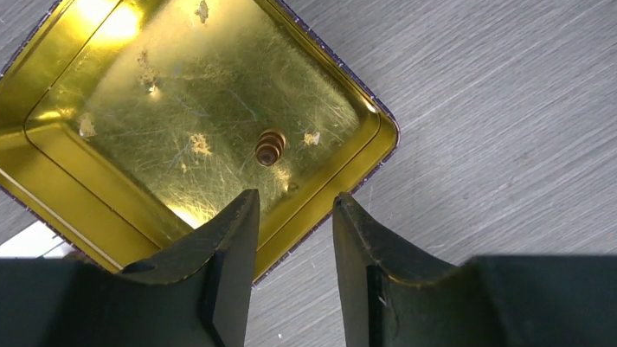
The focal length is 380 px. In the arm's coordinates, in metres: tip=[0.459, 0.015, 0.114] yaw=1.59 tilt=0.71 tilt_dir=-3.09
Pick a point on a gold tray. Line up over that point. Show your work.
Gold tray: at (171, 63)
Spot straight below the gripper: (298, 158)
Error right in the image ≈ -0.079 m
Error up in the image ≈ 0.060 m
Image right, in the arm's axes = (cos(yaw), sin(yaw)) = (cos(1.59), sin(1.59)) = (-0.019, 1.000)
Image up, in the arm's axes = (-sin(yaw), cos(yaw)) = (-1.000, -0.019)
Move = error right * image right + error up * image up = -0.079 * (-0.019, 1.000) + 0.060 * (-1.000, -0.019) = (-0.058, -0.080) m
Goal = tip + move = (0.459, 0.015) + (-0.058, -0.080) = (0.401, -0.065) m
Distance to move = sqrt((-0.058)^2 + (-0.080)^2) = 0.099 m
Lined up before the move (within 0.02 m)? 0.099 >= 0.02, so no
